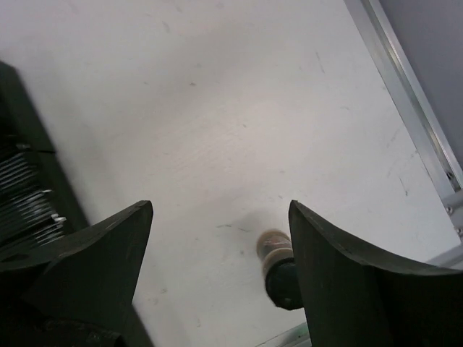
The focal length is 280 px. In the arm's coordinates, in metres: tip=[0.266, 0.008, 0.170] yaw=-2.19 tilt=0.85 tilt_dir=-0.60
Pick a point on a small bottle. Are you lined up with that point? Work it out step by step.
Small bottle: pixel (278, 265)
Going straight down, the gripper lands at: (228, 187)
Offset right in the picture ≈ 0.040 m
Offset up in the picture ≈ -0.050 m
Picture right, in the arm's axes = (cos(yaw), sin(yaw)) = (cos(-2.19), sin(-2.19)) = (-0.580, -0.814)
Picture up, in the arm's axes = (-sin(yaw), cos(yaw)) = (0.814, -0.580)
Move = offset right × picture right + offset up × picture up = 0.040 × (-0.580, -0.814) + (-0.050) × (0.814, -0.580) = (-0.064, -0.004) m
New position = tip + move = (0.266, 0.008) + (-0.064, -0.004) = (0.202, 0.004) m
Length of the move = √((-0.064)² + (-0.004)²) = 0.064 m
Lined up (within 0.02 m)? 0.064 ≥ 0.02, so no
